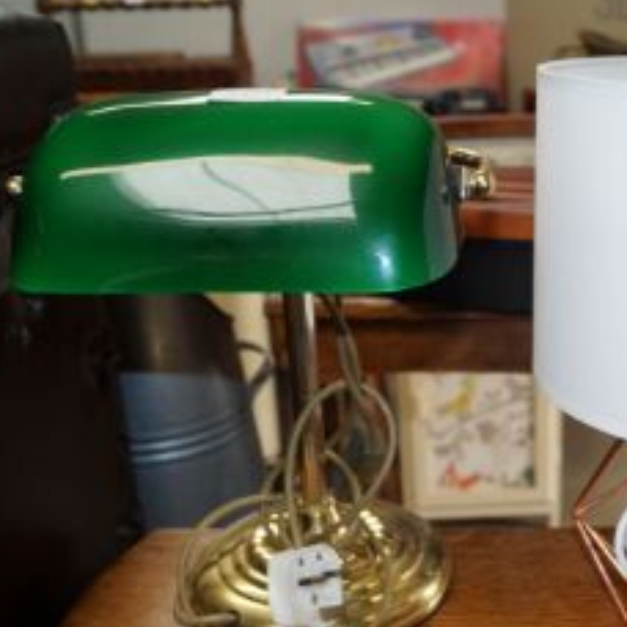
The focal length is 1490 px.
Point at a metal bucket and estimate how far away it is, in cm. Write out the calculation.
Location: (185, 408)
Edges: (169, 295), (202, 515)
Apparent span = sqrt((202 - 169)**2 + (515 - 295)**2) = 222 px
Real span ~ 18.4 cm
Depth = focal length * real span / apparent span = 1490 * 18.4 / 222 = 123.5 cm
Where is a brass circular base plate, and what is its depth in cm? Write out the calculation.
Location: (369, 581)
Edges: (193, 609), (449, 559)
Apparent span = sqrt((449 - 193)**2 + (609 - 559)**2) = 261 px
Real span ~ 17.0 cm
Depth = focal length * real span / apparent span = 1490 * 17.0 / 261 = 97.0 cm
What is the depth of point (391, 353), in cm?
116.2
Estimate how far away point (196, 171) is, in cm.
79.2
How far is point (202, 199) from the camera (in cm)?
78.7
